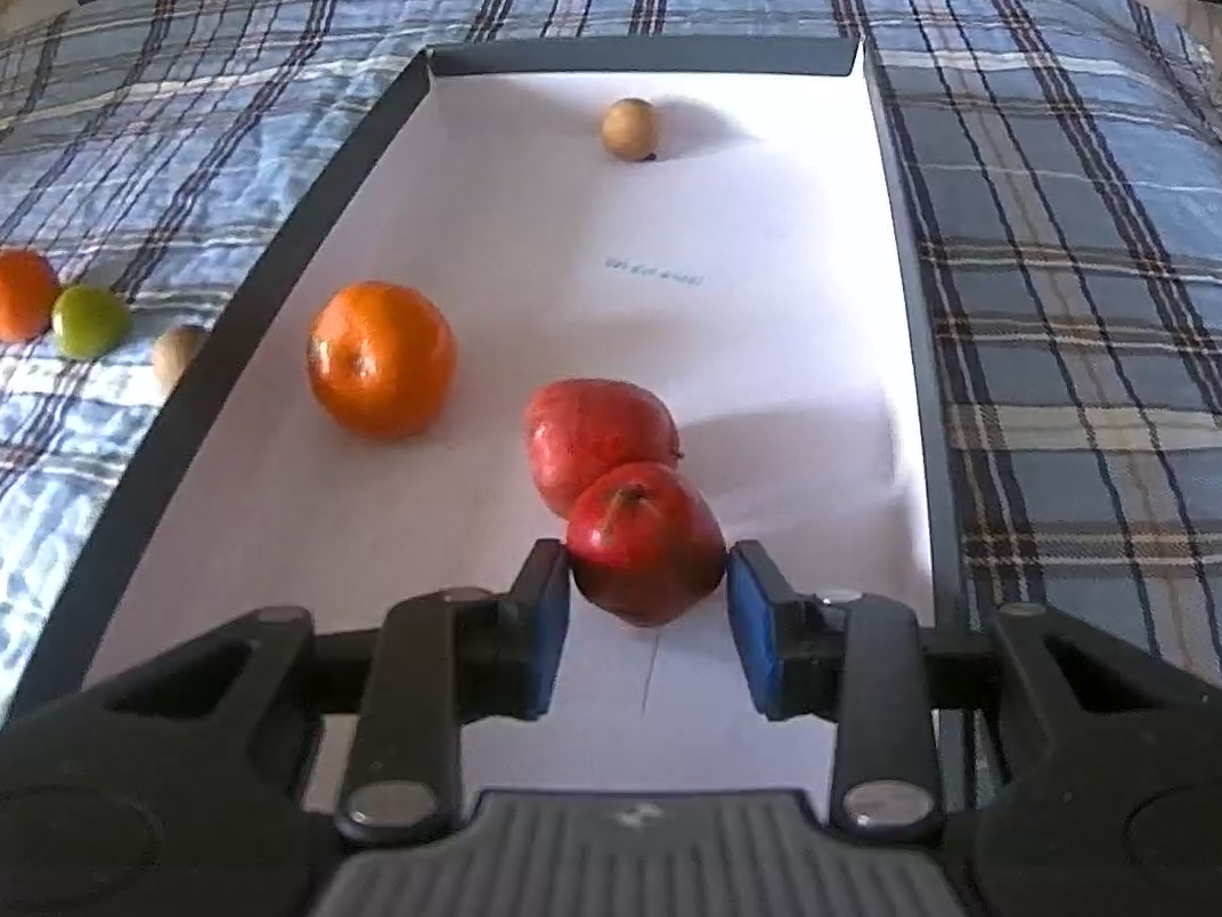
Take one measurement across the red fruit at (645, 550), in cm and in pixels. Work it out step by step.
Actual span ≈ 2.6 cm
Edge pixels: (596, 483), (687, 608)
Apparent span = sqrt((687 - 596)^2 + (608 - 483)^2) = 155 px
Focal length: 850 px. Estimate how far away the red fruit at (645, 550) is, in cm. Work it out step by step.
Distance from the camera = focal length * actual span / apparent span = 850 * 2.6 / 155 = 14.3 cm
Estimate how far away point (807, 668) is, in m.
0.10
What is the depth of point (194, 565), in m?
0.18
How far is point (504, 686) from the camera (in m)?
0.09
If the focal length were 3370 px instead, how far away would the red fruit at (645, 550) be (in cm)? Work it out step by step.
Distance from the camera = focal length * actual span / apparent span = 3370 * 2.6 / 155 = 56.5 cm
